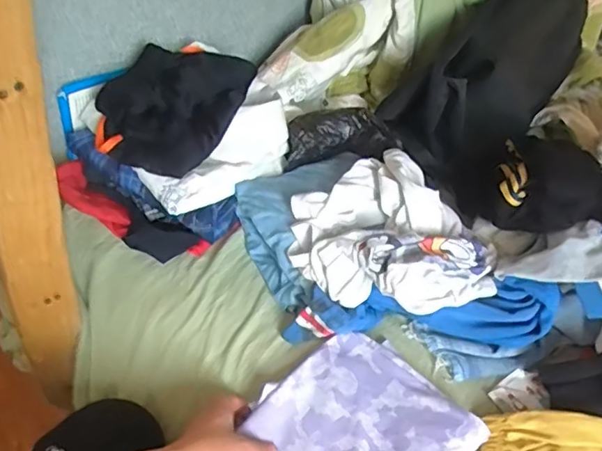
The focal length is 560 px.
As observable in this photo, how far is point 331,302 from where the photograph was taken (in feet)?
2.150

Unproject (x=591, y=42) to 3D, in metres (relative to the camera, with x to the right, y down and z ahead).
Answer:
(0.546, -0.344, 1.048)

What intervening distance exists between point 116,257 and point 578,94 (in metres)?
0.851

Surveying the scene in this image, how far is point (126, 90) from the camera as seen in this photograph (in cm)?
76.4

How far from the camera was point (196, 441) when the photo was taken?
0.500 meters

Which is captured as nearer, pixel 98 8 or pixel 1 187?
pixel 1 187

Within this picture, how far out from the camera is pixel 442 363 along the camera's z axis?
0.658 meters

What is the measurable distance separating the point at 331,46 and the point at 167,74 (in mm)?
263

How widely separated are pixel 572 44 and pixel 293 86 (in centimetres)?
51.5

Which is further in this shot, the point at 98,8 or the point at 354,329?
the point at 98,8

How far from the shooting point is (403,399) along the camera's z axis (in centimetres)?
60.9

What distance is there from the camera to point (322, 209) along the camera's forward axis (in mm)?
715

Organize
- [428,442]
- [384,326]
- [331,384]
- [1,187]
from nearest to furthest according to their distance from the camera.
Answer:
[1,187], [428,442], [331,384], [384,326]

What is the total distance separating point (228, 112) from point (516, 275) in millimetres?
431

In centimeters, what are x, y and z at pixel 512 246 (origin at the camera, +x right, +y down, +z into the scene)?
(27.9, 2.7, 73.7)

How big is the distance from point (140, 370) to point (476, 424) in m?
0.376

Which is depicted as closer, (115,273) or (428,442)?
(428,442)

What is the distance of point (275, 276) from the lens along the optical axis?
0.731 m

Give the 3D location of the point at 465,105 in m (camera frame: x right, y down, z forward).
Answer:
(0.243, -0.178, 0.829)

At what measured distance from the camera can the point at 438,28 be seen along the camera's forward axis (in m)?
0.906

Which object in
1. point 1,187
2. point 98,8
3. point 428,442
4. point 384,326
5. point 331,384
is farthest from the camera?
point 98,8

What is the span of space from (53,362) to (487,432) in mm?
505

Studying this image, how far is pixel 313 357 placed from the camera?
0.651 metres
